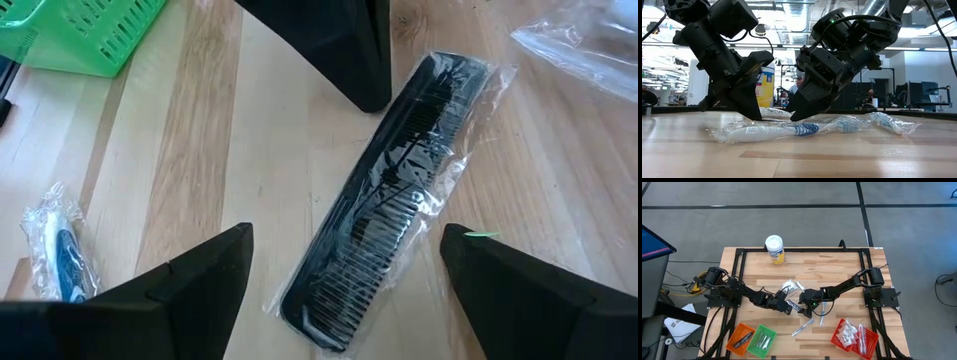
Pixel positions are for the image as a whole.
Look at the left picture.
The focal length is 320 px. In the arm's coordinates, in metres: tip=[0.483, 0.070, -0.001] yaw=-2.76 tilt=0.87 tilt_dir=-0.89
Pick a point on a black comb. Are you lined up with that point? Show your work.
Black comb: at (393, 201)
Going straight down, the gripper lands at: (359, 246)
Error right in the image ≈ 0.013 m
Error up in the image ≈ 0.016 m
Image right, in the arm's axes = (cos(yaw), sin(yaw)) = (cos(-2.76), sin(-2.76)) = (-0.928, -0.372)
Image up, in the arm's axes = (-sin(yaw), cos(yaw)) = (0.372, -0.928)
Move = error right × image right + error up × image up = 0.013 × (-0.928, -0.372) + 0.016 × (0.372, -0.928) = (-0.006, -0.020) m
Target = tip + move = (0.483, 0.070) + (-0.006, -0.020) = (0.477, 0.050) m
Distance to move = √((-0.006)² + (-0.020)²) = 0.021 m
Lined up (within 0.02 m)? 0.021 ≥ 0.02, so no
